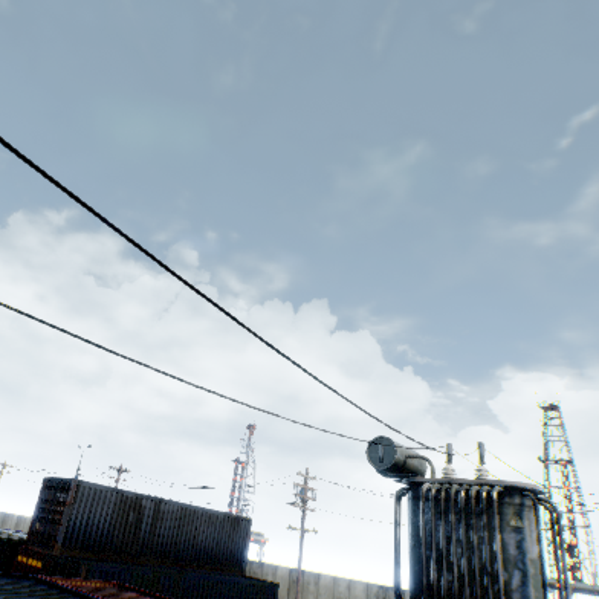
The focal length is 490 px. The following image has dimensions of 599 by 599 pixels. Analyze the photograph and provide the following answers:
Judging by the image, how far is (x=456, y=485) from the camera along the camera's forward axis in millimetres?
11094

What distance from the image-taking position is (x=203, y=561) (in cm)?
2481

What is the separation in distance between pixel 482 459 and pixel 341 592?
25.7 metres

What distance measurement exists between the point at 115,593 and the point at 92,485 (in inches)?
388

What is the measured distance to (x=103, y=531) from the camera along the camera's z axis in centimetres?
2048

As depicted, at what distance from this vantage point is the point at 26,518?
187 ft

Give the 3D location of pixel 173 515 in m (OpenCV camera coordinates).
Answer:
(-6.47, 11.04, 23.80)

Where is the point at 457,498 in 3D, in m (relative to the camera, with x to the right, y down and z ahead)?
(3.35, 4.40, 11.21)

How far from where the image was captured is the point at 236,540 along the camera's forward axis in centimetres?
2705

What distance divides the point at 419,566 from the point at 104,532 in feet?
50.7

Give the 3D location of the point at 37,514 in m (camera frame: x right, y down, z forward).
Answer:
(-11.86, 9.76, 20.27)

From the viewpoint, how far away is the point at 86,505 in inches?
790

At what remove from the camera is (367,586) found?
31754 millimetres

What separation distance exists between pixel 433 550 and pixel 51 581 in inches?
349

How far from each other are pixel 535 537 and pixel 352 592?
2596 cm

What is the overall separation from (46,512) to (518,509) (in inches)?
745

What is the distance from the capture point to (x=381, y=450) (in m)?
12.4

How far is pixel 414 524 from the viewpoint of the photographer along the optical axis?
11495 millimetres
